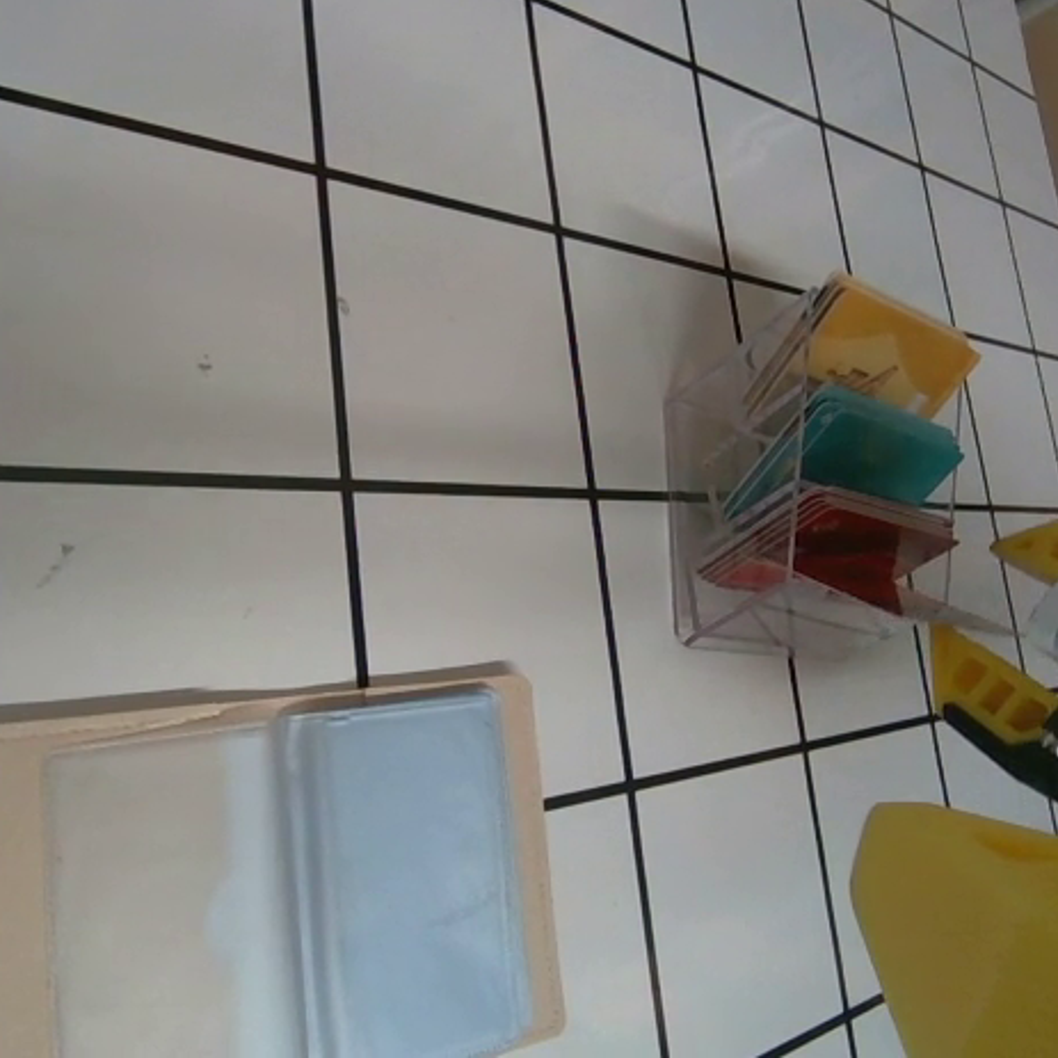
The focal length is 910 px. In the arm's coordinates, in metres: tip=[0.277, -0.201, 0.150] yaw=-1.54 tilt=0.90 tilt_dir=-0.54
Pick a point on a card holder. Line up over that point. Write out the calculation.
Card holder: at (140, 899)
Going straight down, the gripper lands at: (68, 794)
Error right in the image ≈ 0.017 m
Error up in the image ≈ -0.024 m
Image right, in the arm's axes = (cos(yaw), sin(yaw)) = (cos(-1.54), sin(-1.54)) = (0.031, -1.000)
Image up, in the arm's axes = (-sin(yaw), cos(yaw)) = (1.000, 0.031)
Move = error right × image right + error up × image up = 0.017 × (0.031, -1.000) + (-0.024) × (1.000, 0.031) = (-0.023, -0.018) m
New position = tip + move = (0.277, -0.201) + (-0.023, -0.018) = (0.254, -0.219) m
Length of the move = √((-0.023)² + (-0.018)²) = 0.029 m
Lined up before the move (within 0.02 m)? 0.029 ≥ 0.02, so no
